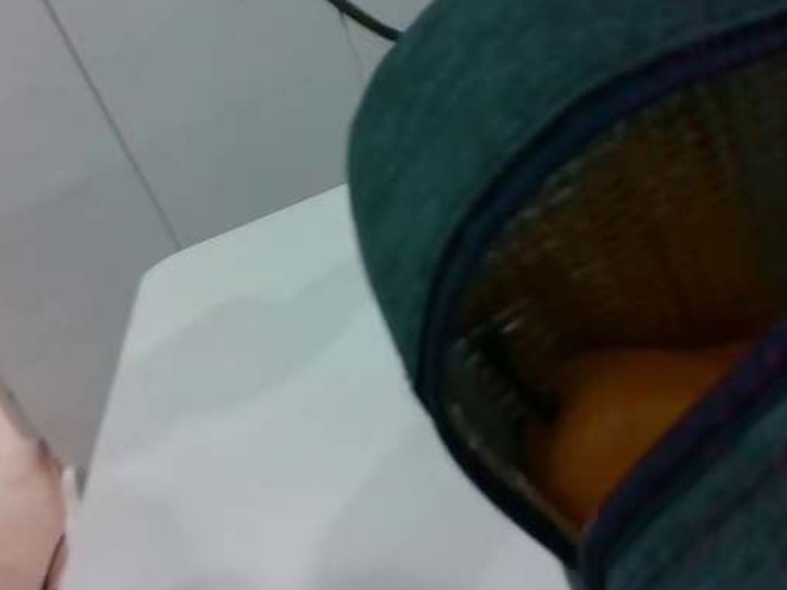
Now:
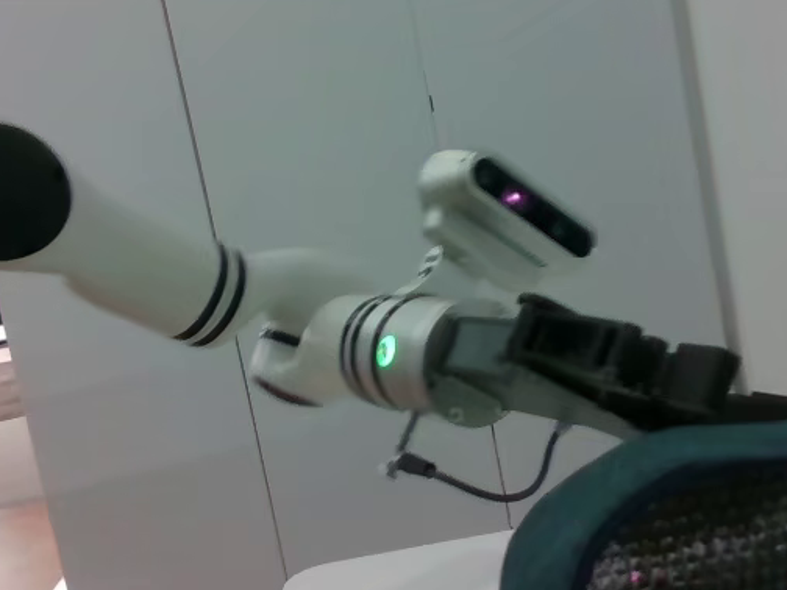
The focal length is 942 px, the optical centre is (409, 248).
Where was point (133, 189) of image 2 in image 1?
out of view
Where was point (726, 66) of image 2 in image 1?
out of view
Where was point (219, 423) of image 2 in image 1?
[77, 144]
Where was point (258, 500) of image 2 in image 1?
[144, 213]
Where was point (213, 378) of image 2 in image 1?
[54, 97]
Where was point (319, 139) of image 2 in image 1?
out of view
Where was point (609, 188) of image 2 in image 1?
out of view
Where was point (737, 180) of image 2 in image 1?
out of view
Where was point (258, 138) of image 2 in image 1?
out of view
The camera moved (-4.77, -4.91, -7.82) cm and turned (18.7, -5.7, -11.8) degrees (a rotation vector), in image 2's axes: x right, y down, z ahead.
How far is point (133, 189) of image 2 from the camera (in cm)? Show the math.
In image 1: out of view, so can't triangulate
Estimated depth ≈ 137.8 cm
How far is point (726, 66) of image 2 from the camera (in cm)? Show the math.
In image 1: out of view, so can't triangulate
Estimated depth ≈ 119.9 cm
